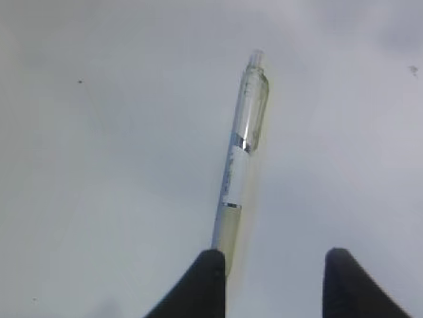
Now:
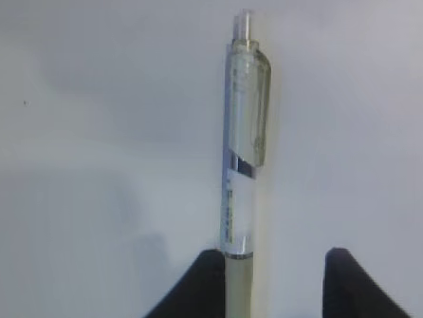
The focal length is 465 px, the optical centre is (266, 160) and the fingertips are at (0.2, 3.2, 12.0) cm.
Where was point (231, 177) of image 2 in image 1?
[235, 151]
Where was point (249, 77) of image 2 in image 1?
[256, 89]
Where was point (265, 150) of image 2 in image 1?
[258, 140]
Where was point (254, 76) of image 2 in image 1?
[258, 89]
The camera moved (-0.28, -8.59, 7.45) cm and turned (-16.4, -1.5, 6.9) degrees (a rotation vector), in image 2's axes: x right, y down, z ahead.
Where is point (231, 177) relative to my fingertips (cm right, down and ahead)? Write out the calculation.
In image 1: (235, 151)
Lens distortion: small
With the camera's turn undone = (235, 151) rotated by (16.4, 1.5, -6.9) degrees = (237, 17)
Shift in y = 17 - 177 = -160 px
Pixels from centre = 17 - 160 = -143 px
Depth = (focal length · move down - pixels from centre · move ahead) / shift = (465 · (-8.59) - (-143) · 7.45) / (-160) = (-3994.35 - (-1065.35)) / (-160) = -2929 / (-160) = 18.3 cm
Right of the camera = (x - centre x) · depth / focal length = (231 - 266) · 18.3 / 465 = -1.4 cm
Down from the camera = (y - centre y) · depth / focal length = (177 - 160) · 18.3 / 465 = 0.7 cm
Offset = (right, down, depth) - fingertips = (-1.4, 0.7, 18.3) - (0.2, 3.2, 12.0) = (-1.6, -2.5, 6.3) cm
Would closing now pinch that exact spot? no
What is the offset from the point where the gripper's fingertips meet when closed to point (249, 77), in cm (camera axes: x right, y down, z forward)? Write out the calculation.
In image 1: (256, 89)
Lens distortion: small
With the camera's turn undone = (256, 89) rotated by (16.4, 1.5, -6.9) degrees = (250, -56)
Shift in y = -56 - 77 = -133 px
Pixels from centre = -56 - 160 = -216 px
Depth = (focal length · move down - pixels from centre · move ahead) / shift = (465 · (-8.59) - (-216) · 7.45) / (-133) = (-3994.35 - (-1609.2)) / (-133) = -2385.15 / (-133) = 17.9 cm
Right of the camera = (x - centre x) · depth / focal length = (249 - 266) · 17.9 / 465 = -0.7 cm
Down from the camera = (y - centre y) · depth / focal length = (77 - 160) · 17.9 / 465 = -3.2 cm
Offset = (right, down, depth) - fingertips = (-0.7, -3.2, 17.9) - (0.2, 3.2, 12.0) = (-0.9, -6.4, 5.9) cm
Would closing now pinch that exact spot? no
